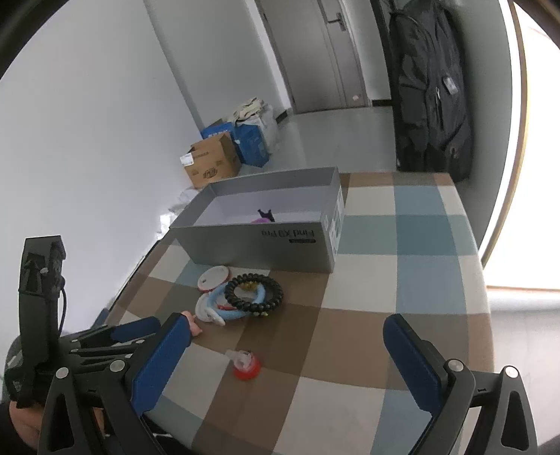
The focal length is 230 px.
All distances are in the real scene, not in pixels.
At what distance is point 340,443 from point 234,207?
306mm

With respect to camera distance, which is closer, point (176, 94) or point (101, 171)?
point (101, 171)

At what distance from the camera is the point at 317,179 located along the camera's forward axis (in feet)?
0.855

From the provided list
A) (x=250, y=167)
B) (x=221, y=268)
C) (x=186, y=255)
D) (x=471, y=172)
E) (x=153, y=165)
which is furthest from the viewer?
(x=250, y=167)

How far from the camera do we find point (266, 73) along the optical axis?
2.013 meters

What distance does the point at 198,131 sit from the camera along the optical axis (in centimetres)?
131.7

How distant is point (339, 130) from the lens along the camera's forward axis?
170.5 cm

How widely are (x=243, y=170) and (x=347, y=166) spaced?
0.584 metres

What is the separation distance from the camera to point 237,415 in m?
0.131

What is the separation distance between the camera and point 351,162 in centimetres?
125.2

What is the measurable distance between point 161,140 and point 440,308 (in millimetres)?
1341

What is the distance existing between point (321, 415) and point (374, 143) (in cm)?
154.3

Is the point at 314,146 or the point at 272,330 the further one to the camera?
the point at 314,146

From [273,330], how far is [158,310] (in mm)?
156

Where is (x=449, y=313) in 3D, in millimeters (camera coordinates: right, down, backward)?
(135, 65, -140)

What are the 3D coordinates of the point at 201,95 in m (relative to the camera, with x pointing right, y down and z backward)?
(-0.534, -0.905, -1.335)

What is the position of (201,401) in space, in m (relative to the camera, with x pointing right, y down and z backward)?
(-0.068, 0.143, -0.146)

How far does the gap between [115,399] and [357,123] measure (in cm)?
207.7

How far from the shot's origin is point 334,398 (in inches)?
4.93

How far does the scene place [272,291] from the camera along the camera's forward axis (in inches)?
8.30

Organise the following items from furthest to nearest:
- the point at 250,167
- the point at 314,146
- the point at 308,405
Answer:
the point at 314,146 > the point at 250,167 > the point at 308,405

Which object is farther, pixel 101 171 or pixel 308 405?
pixel 101 171

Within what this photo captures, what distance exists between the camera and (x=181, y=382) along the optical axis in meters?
0.163
